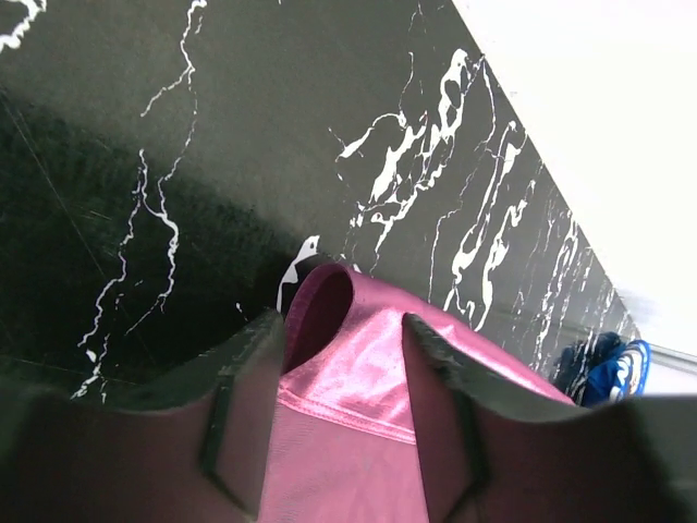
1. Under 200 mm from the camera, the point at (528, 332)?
Nope
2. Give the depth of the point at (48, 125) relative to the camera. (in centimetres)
Around 9.8 cm
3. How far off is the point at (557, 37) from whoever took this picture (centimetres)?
Around 19.1 cm
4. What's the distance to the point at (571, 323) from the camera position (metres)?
Around 0.436 m
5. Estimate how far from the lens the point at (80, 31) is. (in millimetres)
Around 98 mm
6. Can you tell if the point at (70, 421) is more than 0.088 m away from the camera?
Nope
